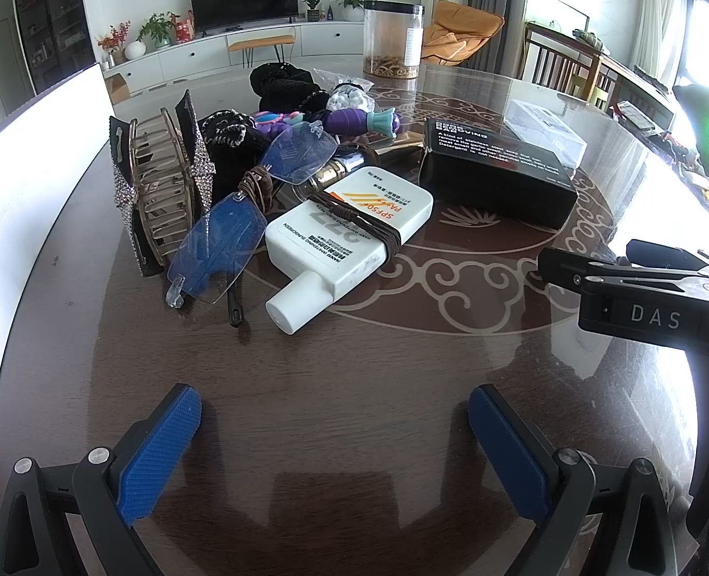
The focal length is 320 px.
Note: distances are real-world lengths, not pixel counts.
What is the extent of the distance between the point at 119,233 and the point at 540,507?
0.800 ft

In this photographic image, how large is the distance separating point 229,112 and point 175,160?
0.248 feet

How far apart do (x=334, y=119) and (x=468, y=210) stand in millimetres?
114

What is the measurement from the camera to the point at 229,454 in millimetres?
97

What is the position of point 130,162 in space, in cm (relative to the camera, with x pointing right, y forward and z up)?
(-10.6, 11.6, 6.2)

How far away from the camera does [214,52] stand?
192.2 centimetres

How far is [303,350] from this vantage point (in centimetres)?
12.5

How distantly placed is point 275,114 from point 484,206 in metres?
0.169

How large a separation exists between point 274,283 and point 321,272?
0.032 m

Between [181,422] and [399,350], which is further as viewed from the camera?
[399,350]

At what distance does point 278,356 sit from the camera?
0.122 metres

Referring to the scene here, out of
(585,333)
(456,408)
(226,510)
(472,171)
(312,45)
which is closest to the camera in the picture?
(226,510)

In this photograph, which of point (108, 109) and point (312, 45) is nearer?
point (108, 109)

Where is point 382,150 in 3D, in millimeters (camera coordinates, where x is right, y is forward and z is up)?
(19, 192, 89)

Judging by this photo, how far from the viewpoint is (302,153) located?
0.154 meters

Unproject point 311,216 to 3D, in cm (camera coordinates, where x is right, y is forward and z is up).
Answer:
(-2.0, 14.7, 3.4)

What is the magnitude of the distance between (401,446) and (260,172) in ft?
0.435

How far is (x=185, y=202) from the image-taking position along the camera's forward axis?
0.434ft

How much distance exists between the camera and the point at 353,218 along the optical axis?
0.145 metres

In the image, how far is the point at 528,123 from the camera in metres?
0.253

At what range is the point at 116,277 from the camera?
142 mm

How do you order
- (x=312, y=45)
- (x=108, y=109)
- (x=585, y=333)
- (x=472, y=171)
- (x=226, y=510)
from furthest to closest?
1. (x=312, y=45)
2. (x=108, y=109)
3. (x=472, y=171)
4. (x=585, y=333)
5. (x=226, y=510)

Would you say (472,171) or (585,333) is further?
(472,171)
